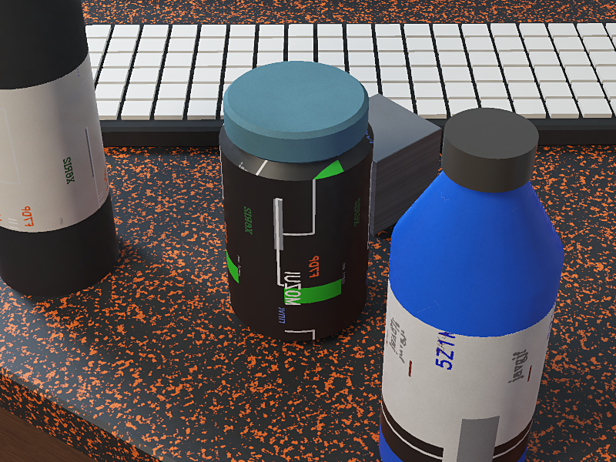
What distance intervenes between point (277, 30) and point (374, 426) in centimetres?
32.4

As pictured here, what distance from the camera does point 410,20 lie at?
724mm

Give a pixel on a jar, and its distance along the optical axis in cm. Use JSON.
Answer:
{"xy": [296, 198], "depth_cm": 41.8}

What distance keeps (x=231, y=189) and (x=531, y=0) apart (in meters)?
0.40

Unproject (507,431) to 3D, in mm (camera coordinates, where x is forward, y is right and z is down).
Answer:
(383, 74, 74)

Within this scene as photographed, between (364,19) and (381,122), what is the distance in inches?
8.28

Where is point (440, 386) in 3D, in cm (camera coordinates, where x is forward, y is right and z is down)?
(36.6, 4.7, 5.5)

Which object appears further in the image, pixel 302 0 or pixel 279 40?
pixel 302 0

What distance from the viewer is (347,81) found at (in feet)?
1.42

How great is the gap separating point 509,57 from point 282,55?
0.465ft

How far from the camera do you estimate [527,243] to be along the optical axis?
0.34 m

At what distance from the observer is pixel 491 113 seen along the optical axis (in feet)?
1.12

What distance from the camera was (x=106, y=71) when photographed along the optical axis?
2.083ft

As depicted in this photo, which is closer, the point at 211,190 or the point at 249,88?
the point at 249,88

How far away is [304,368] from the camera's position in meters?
0.46

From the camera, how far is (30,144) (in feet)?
1.46

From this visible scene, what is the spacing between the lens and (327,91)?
42.7cm

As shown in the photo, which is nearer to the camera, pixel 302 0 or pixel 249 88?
pixel 249 88
